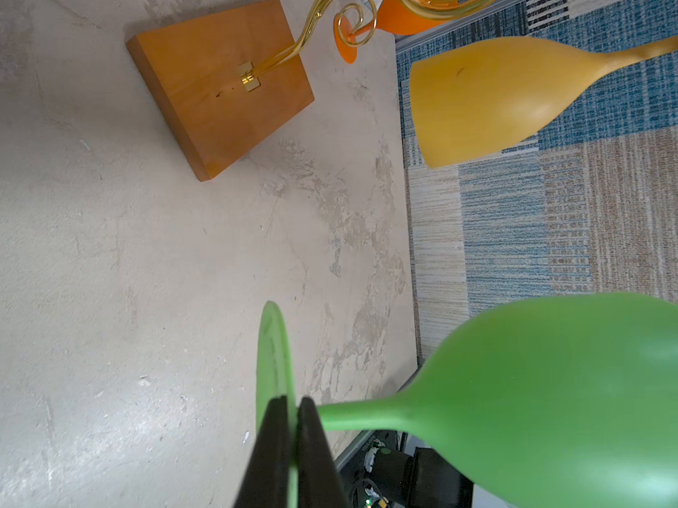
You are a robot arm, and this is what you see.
In this picture, how far from the camera is the spot at 650,212? Give it in cm.
61.9
Tell me the distance between the camera and the spot at 240,386. Give it in cm.
33.9
Who's closer to the camera, the spot at 63,85 or the spot at 409,50?
spot at 63,85
Compare the depth of the spot at 537,156 and the spot at 92,322. Which is farther?
spot at 537,156
